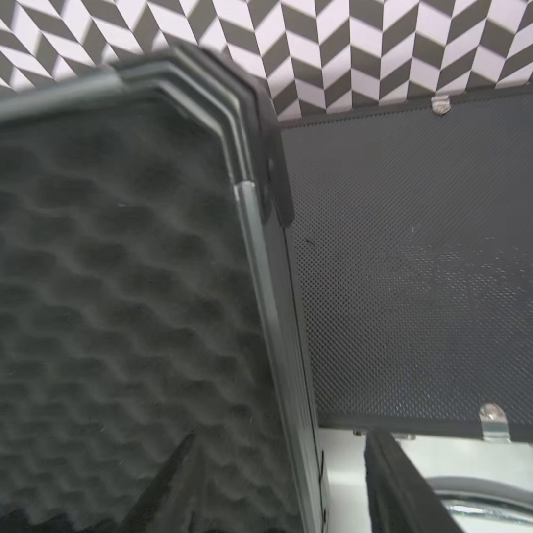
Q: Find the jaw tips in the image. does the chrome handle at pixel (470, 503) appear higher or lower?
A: In the image, the chrome handle at pixel (470, 503) appears lower than the jaw tips.
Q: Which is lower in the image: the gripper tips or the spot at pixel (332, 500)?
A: In the image, the spot at pixel (332, 500) appears lower than the gripper tips.
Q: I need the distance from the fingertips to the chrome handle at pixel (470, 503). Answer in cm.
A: I'd put it at 18.4 cm.
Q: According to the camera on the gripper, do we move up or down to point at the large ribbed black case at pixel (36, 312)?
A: Should be up.
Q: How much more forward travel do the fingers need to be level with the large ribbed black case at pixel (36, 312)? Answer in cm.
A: 2.9 cm ahead.
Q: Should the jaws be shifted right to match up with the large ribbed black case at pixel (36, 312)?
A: Nope
